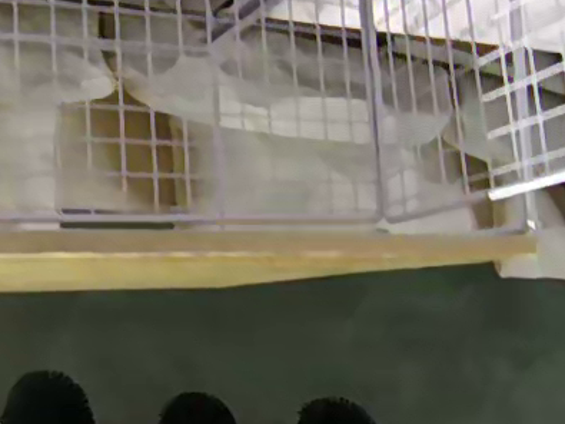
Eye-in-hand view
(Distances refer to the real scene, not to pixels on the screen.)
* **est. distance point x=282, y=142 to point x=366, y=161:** 111 millimetres
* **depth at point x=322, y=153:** 911 millimetres
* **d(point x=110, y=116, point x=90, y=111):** 22 millimetres
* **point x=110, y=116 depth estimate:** 804 millimetres
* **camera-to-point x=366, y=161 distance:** 937 millimetres
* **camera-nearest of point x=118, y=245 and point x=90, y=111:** point x=118, y=245
